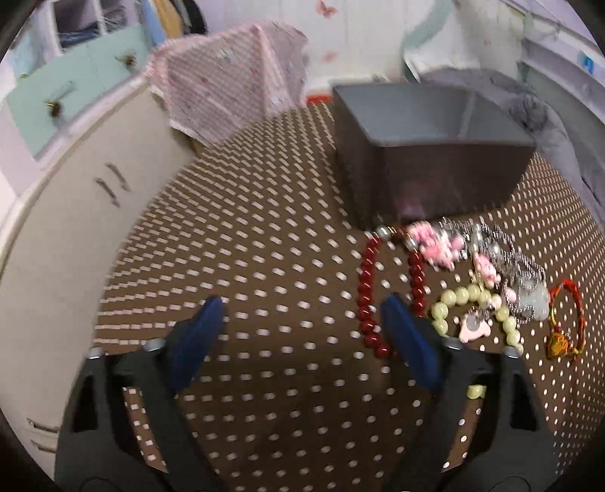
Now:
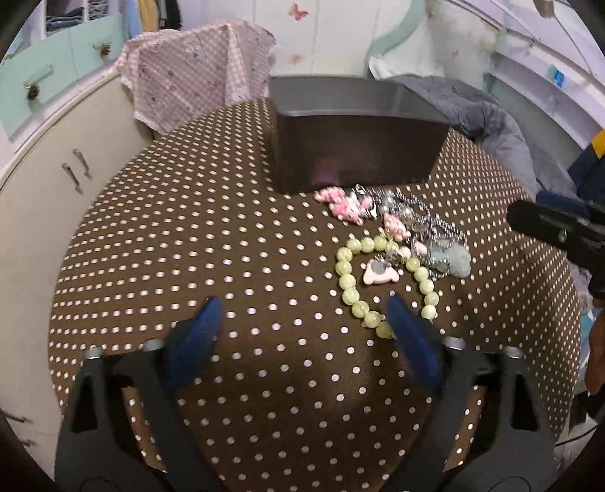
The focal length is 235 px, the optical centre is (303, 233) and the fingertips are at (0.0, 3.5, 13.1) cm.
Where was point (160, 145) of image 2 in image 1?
[206, 158]
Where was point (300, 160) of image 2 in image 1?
[387, 192]
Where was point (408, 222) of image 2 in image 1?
[498, 263]
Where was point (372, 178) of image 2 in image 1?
[456, 207]
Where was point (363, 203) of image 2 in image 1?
[454, 243]
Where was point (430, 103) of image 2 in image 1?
[507, 117]
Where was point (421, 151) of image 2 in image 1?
[505, 177]
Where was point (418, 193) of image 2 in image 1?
[500, 223]
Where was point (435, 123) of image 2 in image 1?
[522, 147]
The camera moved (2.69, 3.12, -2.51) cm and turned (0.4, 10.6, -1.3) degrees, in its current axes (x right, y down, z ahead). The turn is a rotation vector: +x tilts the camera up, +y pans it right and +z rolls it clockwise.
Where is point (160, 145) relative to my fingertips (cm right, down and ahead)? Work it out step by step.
Same point in image 1: (206, 158)
Lens distortion: too large to triangulate
Estimated depth: about 22.2 cm
Right of the camera: about -16.8 cm
Down from the camera: about -10.4 cm
From the fingertips = (right, down, depth) - fingertips = (-16.8, -10.4, 22.2) - (0.0, 3.5, 13.1) = (-16.8, -13.9, 9.1) cm
Would the fingertips close on that exact spot? no
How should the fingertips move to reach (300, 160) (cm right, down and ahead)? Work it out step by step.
Same point in image 1: (387, 192)
Lens distortion: too large to triangulate
Estimated depth: about 15.6 cm
Right of the camera: about -0.2 cm
Down from the camera: about -5.0 cm
From the fingertips = (right, down, depth) - fingertips = (-0.2, -5.0, 15.6) - (0.0, 3.5, 13.1) = (-0.2, -8.5, 2.5) cm
Would the fingertips close on that exact spot? no
